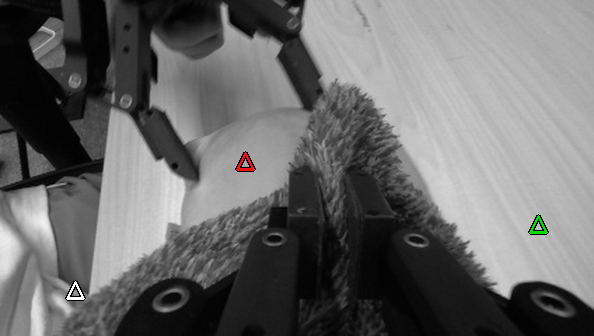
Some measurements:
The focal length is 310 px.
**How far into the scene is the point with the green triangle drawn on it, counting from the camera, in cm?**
~20.8 cm

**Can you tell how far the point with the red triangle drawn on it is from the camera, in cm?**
~12.4 cm

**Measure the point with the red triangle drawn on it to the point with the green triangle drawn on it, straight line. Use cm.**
~20.9 cm

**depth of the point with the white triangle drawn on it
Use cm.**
~27.8 cm

